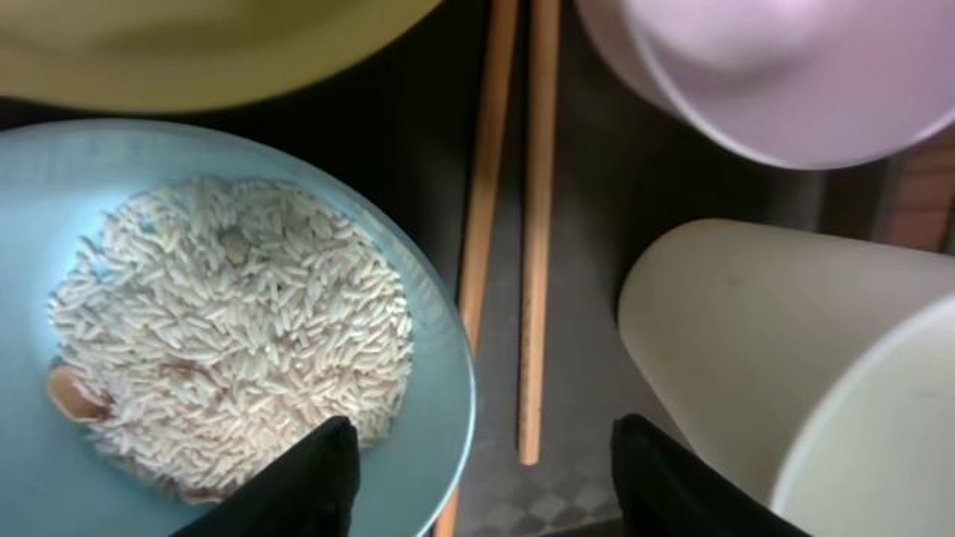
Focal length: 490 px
depth of the pale yellow plate located at (108, 54)
Roughly is fine.
Approximately 10 cm
Lining up with the pale yellow plate located at (108, 54) — what's the left/right and up/down move for the gripper? Roughly is fine.
Left 8 cm, up 7 cm
